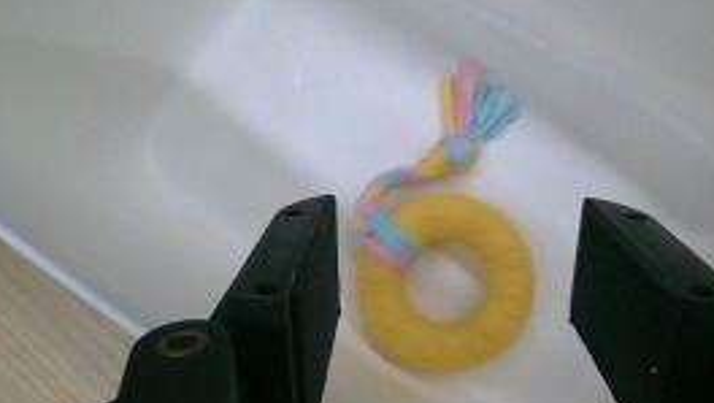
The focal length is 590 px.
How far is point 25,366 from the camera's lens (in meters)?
0.261

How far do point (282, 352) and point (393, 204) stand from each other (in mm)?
169

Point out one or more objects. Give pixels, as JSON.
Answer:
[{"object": "yellow ring toy", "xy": [447, 288]}]

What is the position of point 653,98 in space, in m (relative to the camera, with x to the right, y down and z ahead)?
(0.124, -0.043, 0.236)

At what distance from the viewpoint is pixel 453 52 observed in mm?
266

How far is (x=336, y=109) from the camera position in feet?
0.876

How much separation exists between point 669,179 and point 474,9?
11.3 cm

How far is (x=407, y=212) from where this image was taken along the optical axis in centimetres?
23.4

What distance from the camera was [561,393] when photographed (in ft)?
0.733

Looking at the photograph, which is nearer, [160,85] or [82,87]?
[82,87]

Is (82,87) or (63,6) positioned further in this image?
(82,87)

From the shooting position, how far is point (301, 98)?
0.270 m

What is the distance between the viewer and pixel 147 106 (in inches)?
10.47

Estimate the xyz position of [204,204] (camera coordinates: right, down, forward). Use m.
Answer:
(-0.065, 0.001, 0.262)

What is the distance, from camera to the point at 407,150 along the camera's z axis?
25.8 centimetres

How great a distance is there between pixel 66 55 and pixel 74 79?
0.010 meters

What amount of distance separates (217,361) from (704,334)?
5.9 cm

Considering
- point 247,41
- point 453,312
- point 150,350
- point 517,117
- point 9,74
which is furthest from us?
point 247,41
